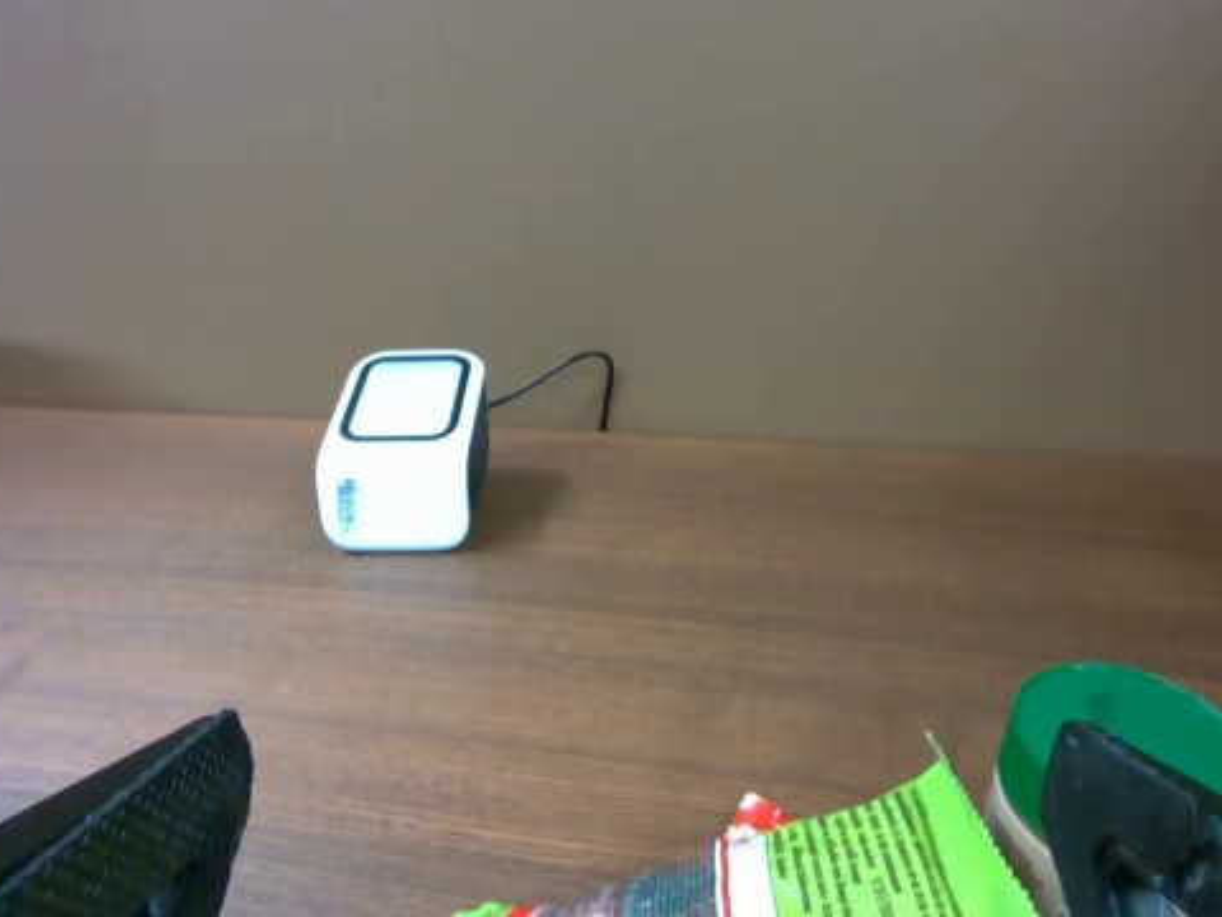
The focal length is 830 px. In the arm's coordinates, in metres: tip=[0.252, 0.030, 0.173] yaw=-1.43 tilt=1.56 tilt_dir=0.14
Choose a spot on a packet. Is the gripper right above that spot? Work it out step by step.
Packet: pixel (894, 857)
Where the gripper would land: below the picture
Gap right in the picture ≈ 0.069 m
Gap up in the picture ≈ 0.092 m
Picture right, in the arm's axes = (cos(yaw), sin(yaw)) = (cos(-1.43), sin(-1.43)) = (0.140, -0.990)
Picture up, in the arm's axes = (-sin(yaw), cos(yaw)) = (0.990, 0.140)
Move = gap right * picture right + gap up * picture up = 0.069 * (0.140, -0.990) + 0.092 * (0.990, 0.140) = (0.101, -0.055) m
Target = tip + move = (0.252, 0.030) + (0.101, -0.055) = (0.353, -0.025) m
Length of the move = sqrt(0.101^2 + (-0.055)^2) = 0.115 m
Lined up (within 0.02 m)? 0.115 >= 0.02, so no
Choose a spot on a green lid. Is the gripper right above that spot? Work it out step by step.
Green lid: pixel (1139, 704)
Where the gripper would land: below the picture
Gap right in the picture ≈ 0.148 m
Gap up in the picture ≈ 0.122 m
Picture right, in the arm's axes = (cos(yaw), sin(yaw)) = (cos(-1.43), sin(-1.43)) = (0.140, -0.990)
Picture up, in the arm's axes = (-sin(yaw), cos(yaw)) = (0.990, 0.140)
Move = gap right * picture right + gap up * picture up = 0.148 * (0.140, -0.990) + 0.122 * (0.990, 0.140) = (0.142, -0.129) m
Target = tip + move = (0.252, 0.030) + (0.142, -0.129) = (0.394, -0.099) m
Length of the move = sqrt(0.142^2 + (-0.129)^2) = 0.192 m
Lined up (within 0.02 m)? 0.192 >= 0.02, so no
